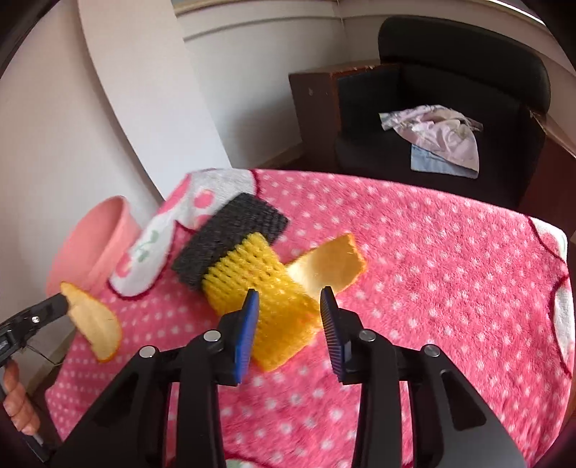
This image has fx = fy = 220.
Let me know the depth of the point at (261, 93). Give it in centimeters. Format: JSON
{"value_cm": 90.7}

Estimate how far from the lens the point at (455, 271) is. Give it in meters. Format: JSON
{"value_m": 0.136}

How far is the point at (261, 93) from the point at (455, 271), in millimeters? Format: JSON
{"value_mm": 1088}

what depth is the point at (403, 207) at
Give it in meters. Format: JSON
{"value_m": 0.180}

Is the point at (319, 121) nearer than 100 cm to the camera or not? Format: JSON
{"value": true}

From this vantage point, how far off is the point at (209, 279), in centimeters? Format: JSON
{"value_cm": 14.7}

